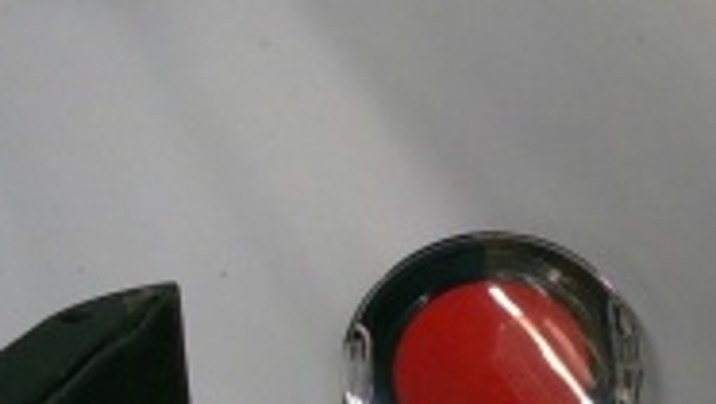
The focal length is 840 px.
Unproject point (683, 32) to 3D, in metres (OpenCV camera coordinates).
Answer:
(0.089, -0.047, 0.220)

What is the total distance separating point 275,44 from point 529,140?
0.258 feet

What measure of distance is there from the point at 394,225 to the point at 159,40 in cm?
9.5

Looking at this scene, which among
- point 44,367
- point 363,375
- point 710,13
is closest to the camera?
point 44,367

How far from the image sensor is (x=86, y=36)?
0.257 metres

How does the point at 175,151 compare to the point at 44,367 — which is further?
the point at 175,151

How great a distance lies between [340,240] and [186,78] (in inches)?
2.80

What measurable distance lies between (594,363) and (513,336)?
0.018 meters

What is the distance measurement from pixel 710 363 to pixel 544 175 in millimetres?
61

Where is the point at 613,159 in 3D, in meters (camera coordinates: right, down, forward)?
(0.063, -0.011, 0.201)

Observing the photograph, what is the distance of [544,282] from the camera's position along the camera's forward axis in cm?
17.7

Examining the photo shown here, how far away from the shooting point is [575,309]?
17.3 centimetres

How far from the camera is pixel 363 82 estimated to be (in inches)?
9.00

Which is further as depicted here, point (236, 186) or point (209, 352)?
point (236, 186)

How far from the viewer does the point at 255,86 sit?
0.770 feet

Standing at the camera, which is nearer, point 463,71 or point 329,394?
point 329,394

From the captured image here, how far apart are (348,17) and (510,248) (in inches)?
3.72

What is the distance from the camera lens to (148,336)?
0.084m

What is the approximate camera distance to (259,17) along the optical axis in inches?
9.84

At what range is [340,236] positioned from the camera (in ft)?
0.663

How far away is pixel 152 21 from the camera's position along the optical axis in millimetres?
256

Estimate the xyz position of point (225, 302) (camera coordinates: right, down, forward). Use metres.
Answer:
(-0.029, 0.023, 0.198)

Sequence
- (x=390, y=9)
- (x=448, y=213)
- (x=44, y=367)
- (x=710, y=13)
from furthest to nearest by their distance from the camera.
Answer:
1. (x=390, y=9)
2. (x=710, y=13)
3. (x=448, y=213)
4. (x=44, y=367)
